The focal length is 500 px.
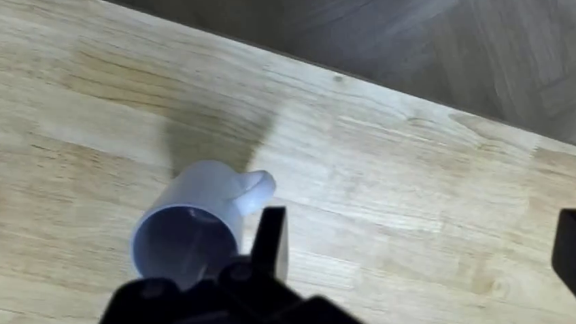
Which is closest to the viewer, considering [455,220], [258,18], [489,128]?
[489,128]

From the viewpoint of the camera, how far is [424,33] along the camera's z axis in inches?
44.86

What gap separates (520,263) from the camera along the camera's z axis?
536 millimetres

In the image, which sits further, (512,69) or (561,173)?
(512,69)

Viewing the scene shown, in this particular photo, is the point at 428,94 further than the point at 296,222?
Yes

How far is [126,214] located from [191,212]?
2.72 inches

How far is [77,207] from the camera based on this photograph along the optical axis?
518 mm

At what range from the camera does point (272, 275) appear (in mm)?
122

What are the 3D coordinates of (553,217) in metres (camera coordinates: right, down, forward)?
(0.288, 0.060, 0.517)

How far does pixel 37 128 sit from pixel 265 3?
0.737m

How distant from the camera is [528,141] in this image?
1.609 ft

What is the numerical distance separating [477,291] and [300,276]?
0.202m

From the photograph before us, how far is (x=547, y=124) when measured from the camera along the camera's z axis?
120.3cm

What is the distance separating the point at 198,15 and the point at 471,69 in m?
0.645

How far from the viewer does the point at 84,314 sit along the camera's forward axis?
0.558m

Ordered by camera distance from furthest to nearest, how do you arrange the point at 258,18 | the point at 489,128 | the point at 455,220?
the point at 258,18, the point at 455,220, the point at 489,128

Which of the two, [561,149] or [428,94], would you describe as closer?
[561,149]

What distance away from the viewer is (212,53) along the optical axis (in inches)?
18.46

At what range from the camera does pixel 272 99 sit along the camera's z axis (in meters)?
0.481

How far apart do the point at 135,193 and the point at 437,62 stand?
34.03 inches

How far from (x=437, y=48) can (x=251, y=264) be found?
1.127 meters

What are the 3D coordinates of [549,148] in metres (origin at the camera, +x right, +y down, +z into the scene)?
(0.268, -0.014, 0.493)

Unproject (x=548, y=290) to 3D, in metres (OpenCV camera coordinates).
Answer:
(0.298, 0.148, 0.547)
